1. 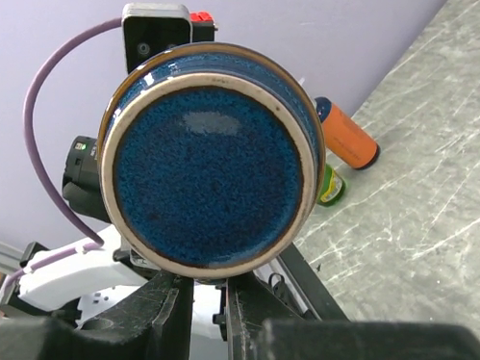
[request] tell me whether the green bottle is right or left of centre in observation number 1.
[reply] Right.
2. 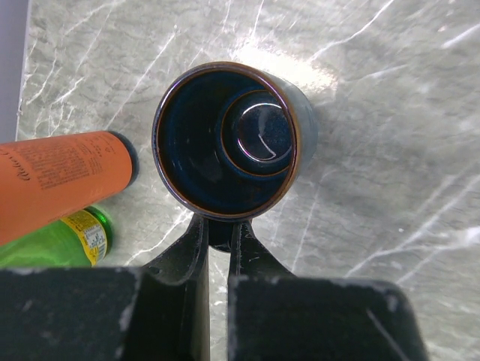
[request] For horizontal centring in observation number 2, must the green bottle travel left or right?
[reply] Right.
